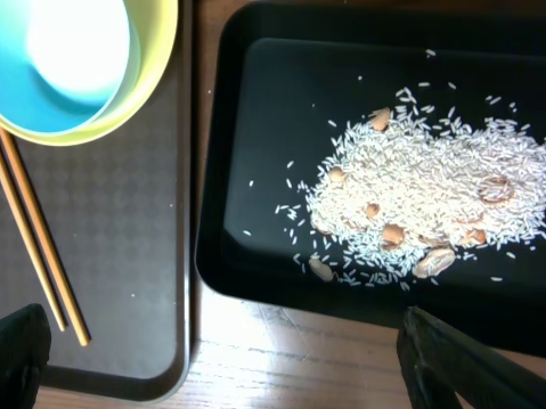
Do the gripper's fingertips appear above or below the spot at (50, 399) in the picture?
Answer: above
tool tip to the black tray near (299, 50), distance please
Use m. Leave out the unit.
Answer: 0.218
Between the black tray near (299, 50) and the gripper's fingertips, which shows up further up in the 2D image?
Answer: the black tray near (299, 50)
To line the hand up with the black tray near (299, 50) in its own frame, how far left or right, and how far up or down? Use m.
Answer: right 0.054, up 0.061
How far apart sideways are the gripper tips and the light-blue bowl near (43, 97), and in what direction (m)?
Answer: left 0.138
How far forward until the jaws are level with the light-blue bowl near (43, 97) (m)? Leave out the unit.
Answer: 0.223
